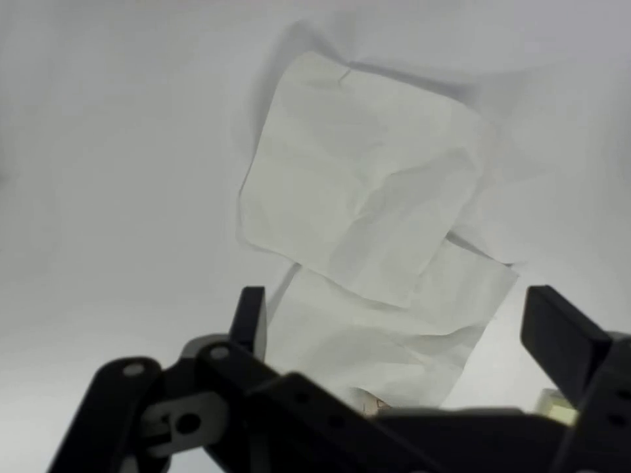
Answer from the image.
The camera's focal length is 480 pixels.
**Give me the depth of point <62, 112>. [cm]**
about 27.6 cm

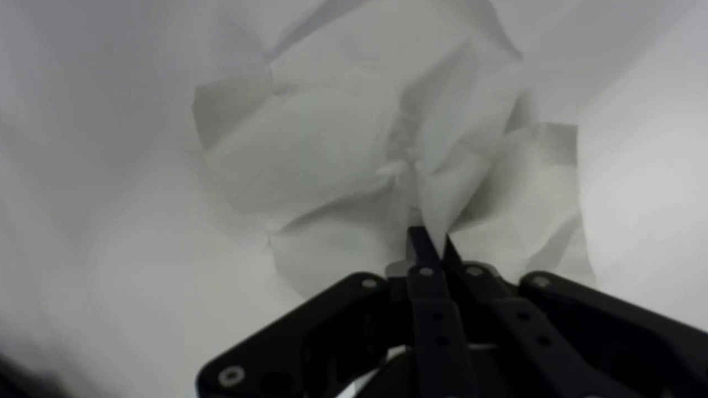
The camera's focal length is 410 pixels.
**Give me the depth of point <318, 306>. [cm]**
about 11.0 cm

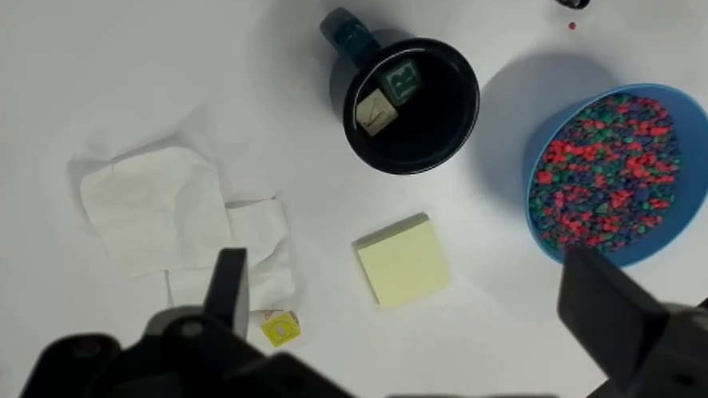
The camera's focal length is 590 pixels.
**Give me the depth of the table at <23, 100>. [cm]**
about 46.3 cm

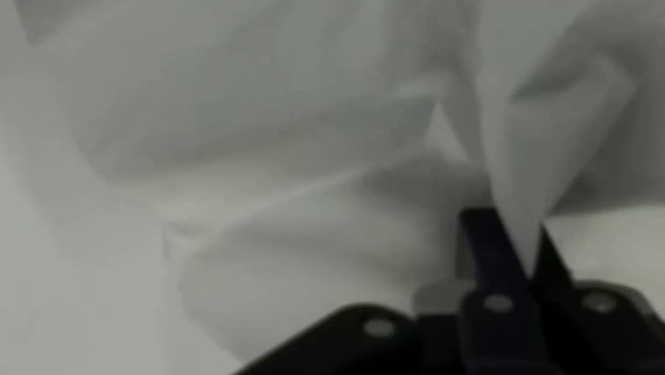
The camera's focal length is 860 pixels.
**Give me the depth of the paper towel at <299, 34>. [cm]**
about 15.1 cm

